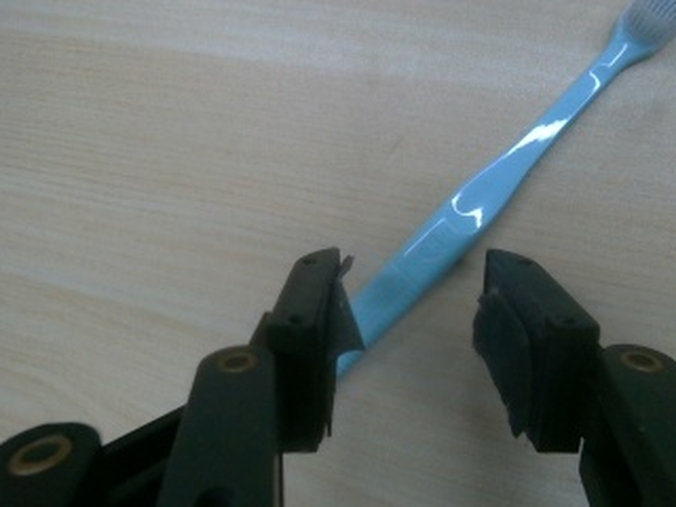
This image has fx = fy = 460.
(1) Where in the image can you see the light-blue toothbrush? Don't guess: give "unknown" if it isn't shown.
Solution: (x=495, y=178)
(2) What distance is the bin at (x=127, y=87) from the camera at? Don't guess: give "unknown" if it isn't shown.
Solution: unknown
